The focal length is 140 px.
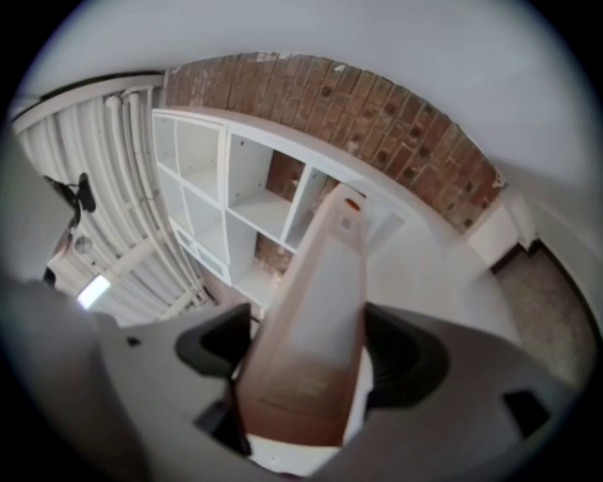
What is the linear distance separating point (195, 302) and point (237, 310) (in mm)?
4617

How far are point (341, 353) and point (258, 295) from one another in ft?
3.517

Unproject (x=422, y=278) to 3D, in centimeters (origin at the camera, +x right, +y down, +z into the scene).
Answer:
(17.9, 6.2, 17.4)

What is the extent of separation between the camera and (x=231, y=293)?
2.311m

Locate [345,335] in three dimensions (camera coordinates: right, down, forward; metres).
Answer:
(0.025, 0.060, 0.074)

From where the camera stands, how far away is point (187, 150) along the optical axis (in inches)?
17.94

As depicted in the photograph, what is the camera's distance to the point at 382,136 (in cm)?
41.3

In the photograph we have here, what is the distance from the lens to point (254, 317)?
8.579 ft

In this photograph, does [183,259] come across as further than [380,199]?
Yes

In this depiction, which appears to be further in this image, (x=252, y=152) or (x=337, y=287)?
(x=252, y=152)

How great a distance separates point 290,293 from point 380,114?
24.10 inches

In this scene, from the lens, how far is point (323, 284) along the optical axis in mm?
95

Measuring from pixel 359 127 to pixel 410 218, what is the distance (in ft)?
1.326

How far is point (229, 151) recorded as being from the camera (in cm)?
33.6

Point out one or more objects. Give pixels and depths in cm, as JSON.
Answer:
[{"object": "box", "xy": [316, 320], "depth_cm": 7.7}, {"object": "shelf", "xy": [236, 187], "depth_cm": 45.3}]

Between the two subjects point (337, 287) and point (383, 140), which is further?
point (383, 140)

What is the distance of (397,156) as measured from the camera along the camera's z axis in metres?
0.428

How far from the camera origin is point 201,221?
0.777 meters
